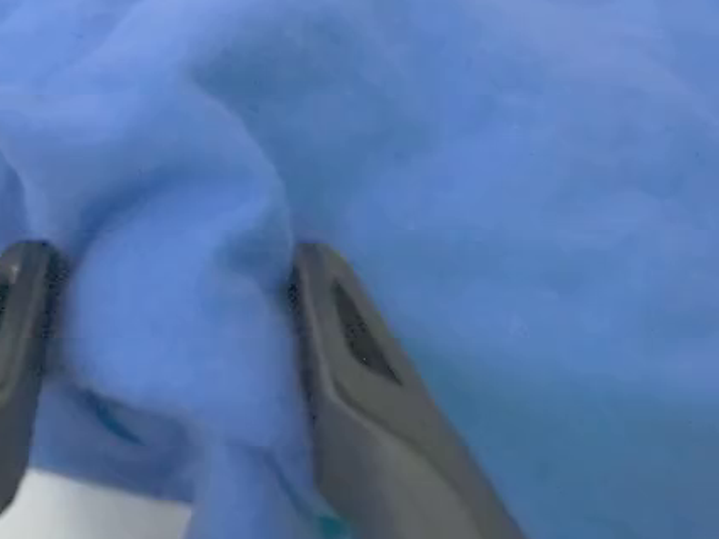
Please identify which of the surface at (x=657, y=247) and the surface at (x=95, y=120) is nearest the camera. Reply in plain English.
Between the surface at (x=657, y=247) and the surface at (x=95, y=120), the one that comes first in depth is the surface at (x=95, y=120).
Please identify which of the surface at (x=709, y=75) and the surface at (x=256, y=482) is nearest the camera. Reply in plain English.
Between the surface at (x=709, y=75) and the surface at (x=256, y=482), the one that comes first in depth is the surface at (x=256, y=482).
Camera distance of the surface at (x=520, y=100)? Reply in plain English.
The surface at (x=520, y=100) sits 116 mm from the camera.
